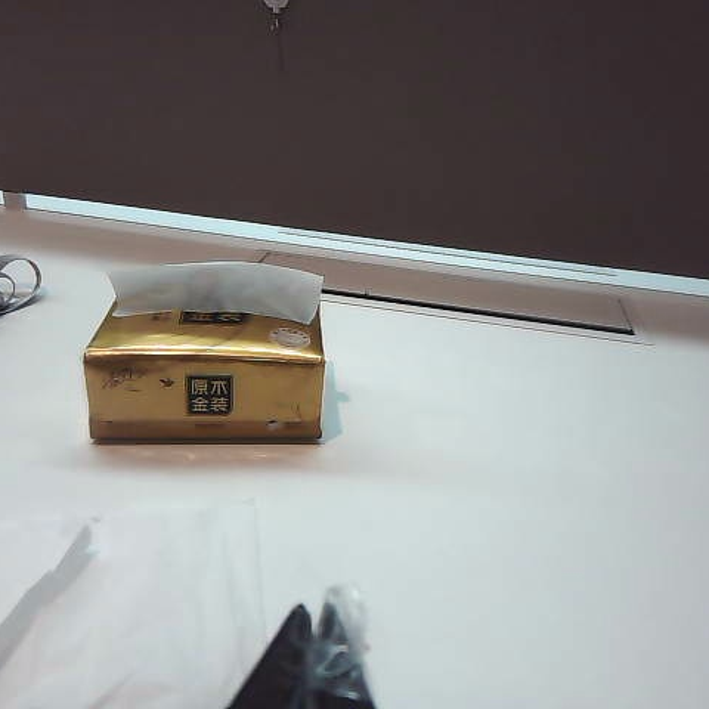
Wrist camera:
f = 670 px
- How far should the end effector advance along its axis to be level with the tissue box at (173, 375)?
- 256 mm.
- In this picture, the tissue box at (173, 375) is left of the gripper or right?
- Left.
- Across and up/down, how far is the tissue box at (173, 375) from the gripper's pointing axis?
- 115 mm left and 130 mm down.
